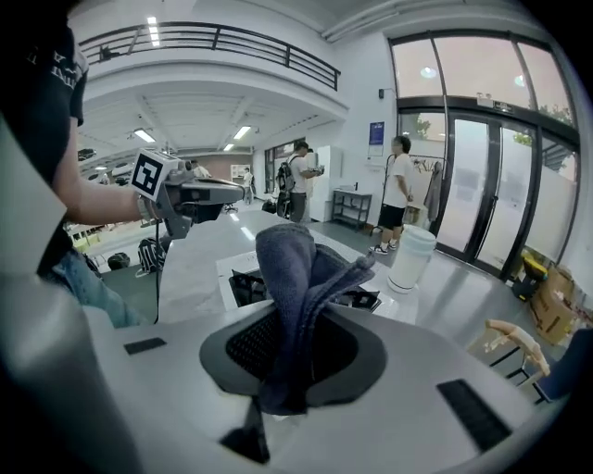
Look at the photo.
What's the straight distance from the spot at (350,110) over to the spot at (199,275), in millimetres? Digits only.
3638
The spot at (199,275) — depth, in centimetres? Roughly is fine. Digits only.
38
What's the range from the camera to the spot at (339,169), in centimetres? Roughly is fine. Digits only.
288
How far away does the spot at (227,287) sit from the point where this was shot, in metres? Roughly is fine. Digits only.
0.25
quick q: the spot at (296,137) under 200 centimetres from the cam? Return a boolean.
False
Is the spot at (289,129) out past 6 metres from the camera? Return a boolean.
False
